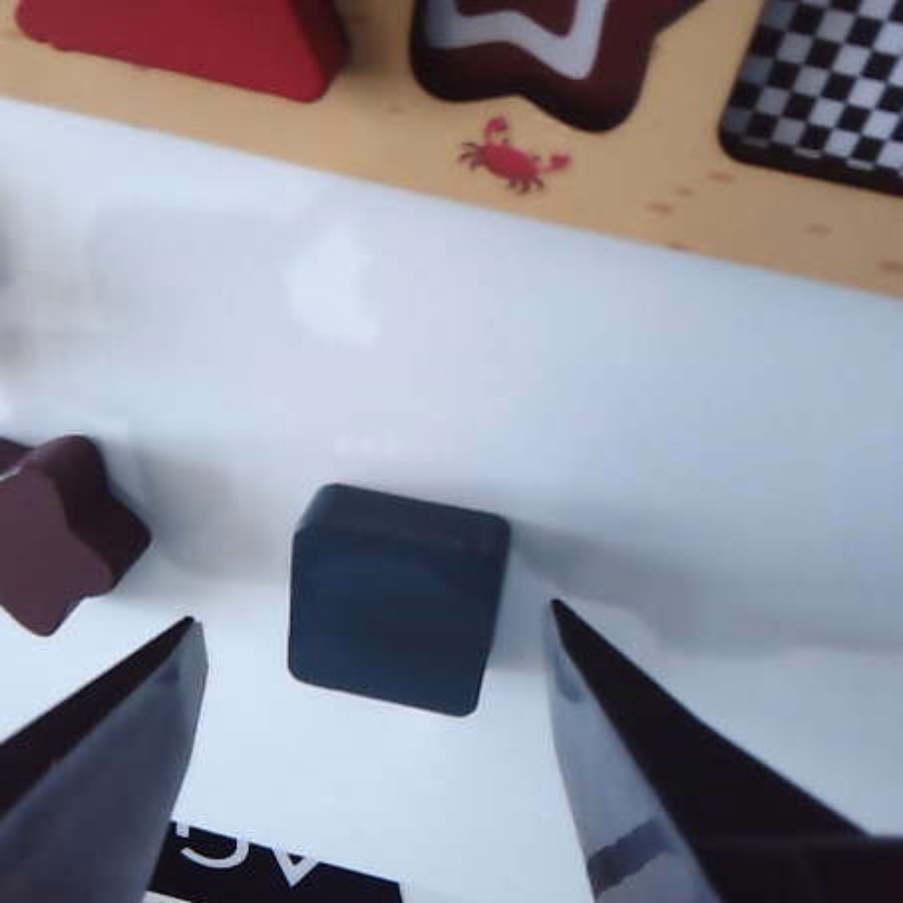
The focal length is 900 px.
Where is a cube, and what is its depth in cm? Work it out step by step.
Pixel: (396, 597)
Opposite edges: (291, 579), (497, 620)
Span in pixels = sqrt((497 - 291)^2 + (620 - 579)^2) = 210 px
Actual span ≈ 3.2 cm
Distance from the camera = focal length * actual span / span in pixels = 900 * 3.2 / 210 = 13.7 cm
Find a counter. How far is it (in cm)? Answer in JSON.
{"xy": [812, 518], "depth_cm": 13.1}
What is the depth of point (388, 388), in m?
0.13
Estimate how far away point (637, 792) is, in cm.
9.3
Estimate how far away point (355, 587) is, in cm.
13.8
